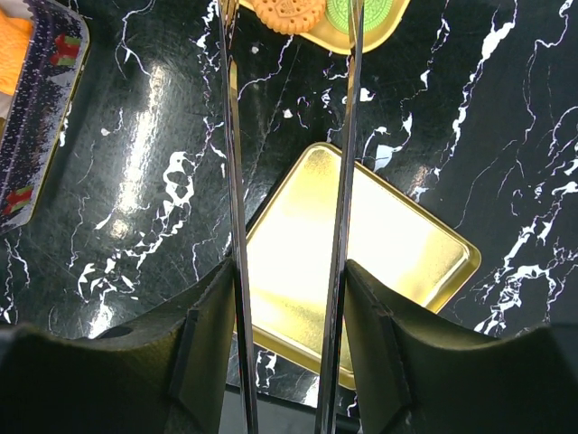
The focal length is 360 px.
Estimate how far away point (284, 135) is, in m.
0.266
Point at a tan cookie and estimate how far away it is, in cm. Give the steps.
Location: (287, 17)
Edges: (258, 17), (321, 17)
Apparent size = 321 - 258 = 63 px
Real size: about 4.0 cm
Distance from the camera = focal length * real size / apparent size = 360 * 4.0 / 63 = 22.9 cm
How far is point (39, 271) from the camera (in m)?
0.297
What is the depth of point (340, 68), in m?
0.251
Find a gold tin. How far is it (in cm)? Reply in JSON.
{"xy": [404, 246], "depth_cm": 29.9}
